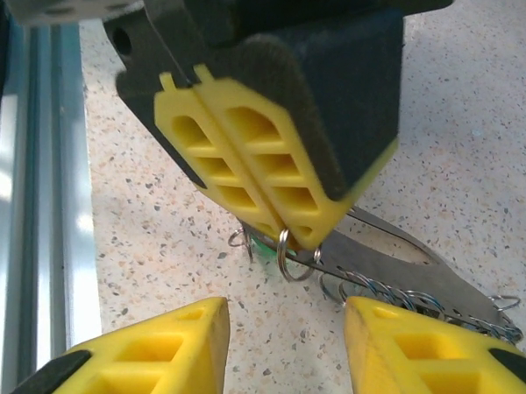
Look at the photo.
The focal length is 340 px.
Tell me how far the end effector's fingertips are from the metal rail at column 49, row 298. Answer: about 14 cm
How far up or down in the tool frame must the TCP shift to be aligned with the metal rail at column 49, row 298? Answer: 5 cm down
